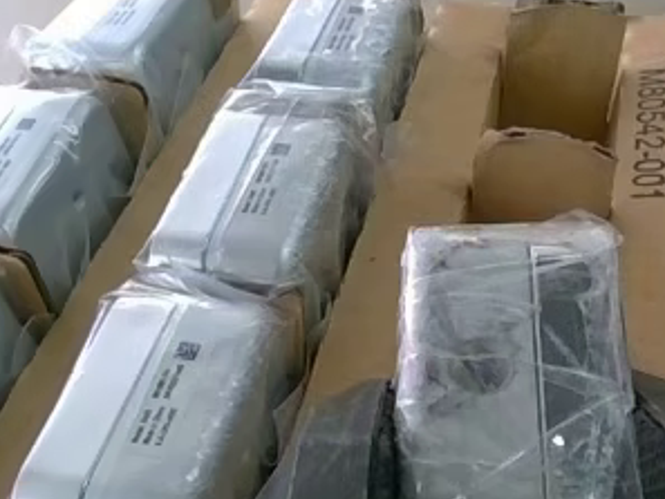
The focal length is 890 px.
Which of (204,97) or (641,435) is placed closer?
(641,435)

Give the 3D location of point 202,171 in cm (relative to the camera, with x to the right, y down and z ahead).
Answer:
(-2.0, -1.2, 14.4)

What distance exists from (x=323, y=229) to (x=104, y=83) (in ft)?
0.18

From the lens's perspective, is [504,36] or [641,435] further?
[504,36]

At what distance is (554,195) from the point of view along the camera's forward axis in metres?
0.15

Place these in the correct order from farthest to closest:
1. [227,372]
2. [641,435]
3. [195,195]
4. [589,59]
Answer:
[589,59]
[195,195]
[227,372]
[641,435]

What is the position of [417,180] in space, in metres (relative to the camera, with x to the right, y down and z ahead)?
(0.015, -0.012, 0.154)

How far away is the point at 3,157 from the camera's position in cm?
15.2

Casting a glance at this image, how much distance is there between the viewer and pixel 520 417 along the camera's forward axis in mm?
84

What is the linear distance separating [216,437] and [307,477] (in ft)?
0.08

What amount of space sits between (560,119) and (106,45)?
93 mm

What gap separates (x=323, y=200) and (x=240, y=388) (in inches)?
1.52

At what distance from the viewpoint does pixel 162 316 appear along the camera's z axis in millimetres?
122

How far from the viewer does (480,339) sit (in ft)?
0.31

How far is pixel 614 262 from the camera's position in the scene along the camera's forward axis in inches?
4.19

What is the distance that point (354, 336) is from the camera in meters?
0.13

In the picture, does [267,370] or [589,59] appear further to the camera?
[589,59]

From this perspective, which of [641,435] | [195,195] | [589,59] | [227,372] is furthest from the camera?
[589,59]

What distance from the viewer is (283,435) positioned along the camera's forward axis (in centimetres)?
11.8

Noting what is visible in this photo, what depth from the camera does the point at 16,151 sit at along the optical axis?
15.3cm

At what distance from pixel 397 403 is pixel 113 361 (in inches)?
1.60

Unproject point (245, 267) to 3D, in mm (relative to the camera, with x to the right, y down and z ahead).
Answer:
(-12, 3, 128)

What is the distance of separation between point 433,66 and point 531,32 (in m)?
0.02
